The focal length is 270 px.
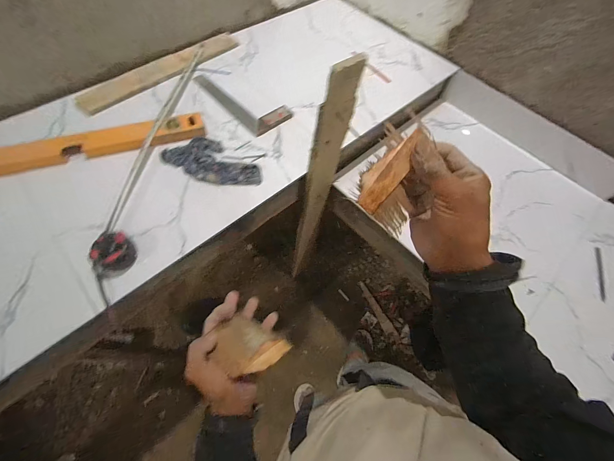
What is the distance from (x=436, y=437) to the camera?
0.987 ft

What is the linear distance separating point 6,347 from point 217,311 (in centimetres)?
37.2

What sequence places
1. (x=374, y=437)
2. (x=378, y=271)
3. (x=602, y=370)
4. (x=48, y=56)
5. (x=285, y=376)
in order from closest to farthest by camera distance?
(x=374, y=437) → (x=602, y=370) → (x=48, y=56) → (x=285, y=376) → (x=378, y=271)

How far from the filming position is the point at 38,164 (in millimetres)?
645

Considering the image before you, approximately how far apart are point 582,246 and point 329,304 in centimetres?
98.6

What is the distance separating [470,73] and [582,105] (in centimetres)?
32.2

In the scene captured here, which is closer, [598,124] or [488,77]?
[598,124]

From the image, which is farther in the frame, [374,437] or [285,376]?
[285,376]

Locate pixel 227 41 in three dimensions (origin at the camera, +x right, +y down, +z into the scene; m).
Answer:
(-0.258, -0.610, 0.887)

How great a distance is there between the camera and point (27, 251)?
58.7 centimetres

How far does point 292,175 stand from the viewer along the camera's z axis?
0.66 meters

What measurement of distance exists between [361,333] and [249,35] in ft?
4.36

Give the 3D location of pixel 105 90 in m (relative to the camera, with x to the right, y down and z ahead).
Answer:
(-0.524, -0.363, 0.712)

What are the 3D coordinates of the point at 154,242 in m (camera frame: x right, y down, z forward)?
(-0.315, 0.024, 0.565)

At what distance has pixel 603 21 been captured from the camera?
0.67 metres

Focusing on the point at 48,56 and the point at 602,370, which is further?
the point at 48,56

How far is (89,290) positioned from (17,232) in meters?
0.25

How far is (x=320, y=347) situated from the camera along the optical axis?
1358 mm

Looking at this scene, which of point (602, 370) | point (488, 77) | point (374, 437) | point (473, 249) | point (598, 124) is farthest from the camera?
point (488, 77)

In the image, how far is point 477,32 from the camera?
848 mm

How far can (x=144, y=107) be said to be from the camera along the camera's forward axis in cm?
75.0

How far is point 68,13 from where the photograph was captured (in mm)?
665

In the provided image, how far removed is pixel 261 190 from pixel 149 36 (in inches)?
23.28
